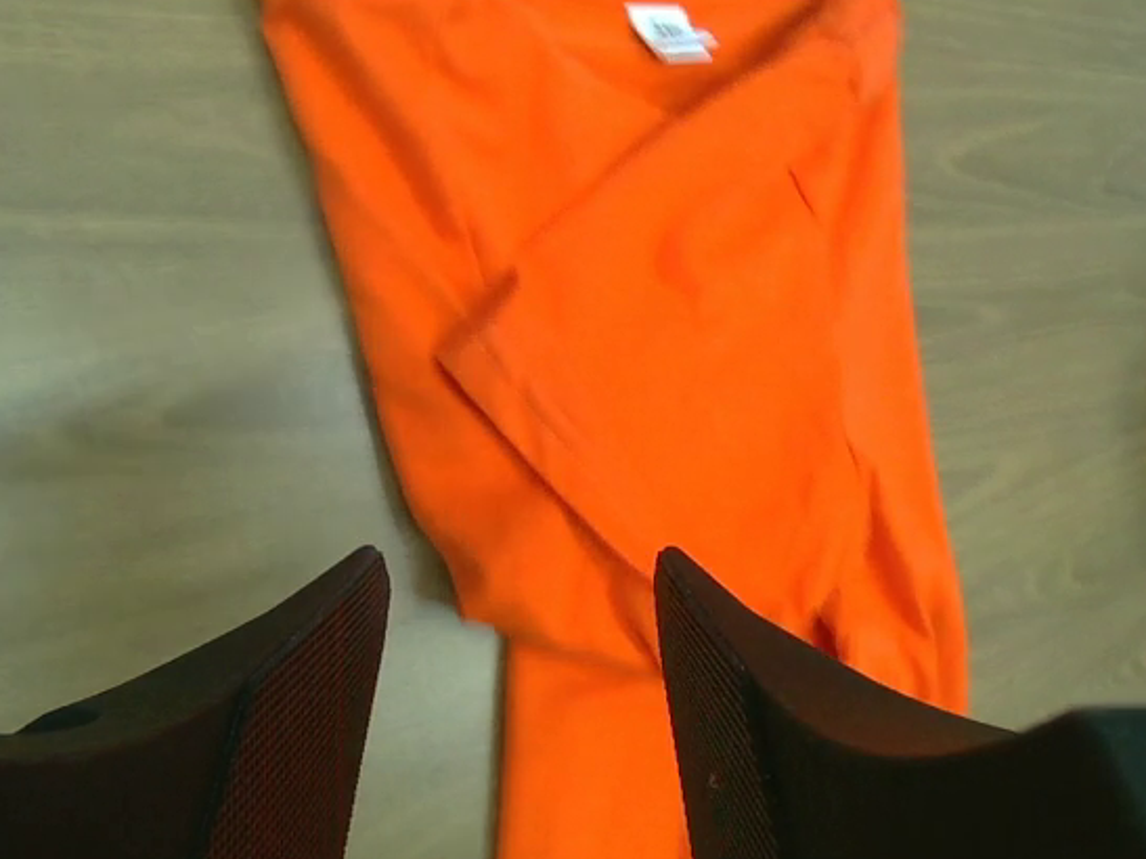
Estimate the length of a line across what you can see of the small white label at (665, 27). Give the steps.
True size: about 2.7 cm
Opposite edges: (643, 5), (699, 61)
Apparent size = sqrt((699 - 643)^2 + (61 - 5)^2) = 79 px
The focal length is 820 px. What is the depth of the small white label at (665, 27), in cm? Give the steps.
Depth = focal length * true size / apparent size = 820 * 2.7 / 79 = 28.0 cm
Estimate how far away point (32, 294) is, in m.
0.194
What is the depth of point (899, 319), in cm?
33.9
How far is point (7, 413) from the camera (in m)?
0.191
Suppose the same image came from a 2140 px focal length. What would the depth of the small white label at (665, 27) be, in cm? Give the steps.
Depth = focal length * true size / apparent size = 2140 * 2.7 / 79 = 73.1 cm
